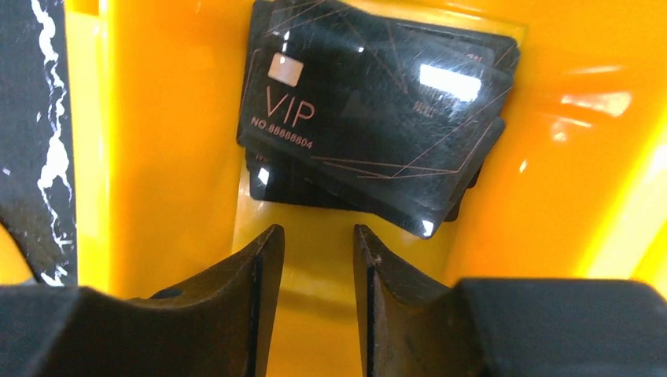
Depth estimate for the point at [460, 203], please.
about 14.3 centimeters

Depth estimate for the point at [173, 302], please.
about 6.3 centimeters

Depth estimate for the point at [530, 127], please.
about 11.1 centimeters

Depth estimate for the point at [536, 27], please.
about 11.2 centimeters

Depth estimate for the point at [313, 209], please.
about 15.3 centimeters

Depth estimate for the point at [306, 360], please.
about 15.1 centimeters

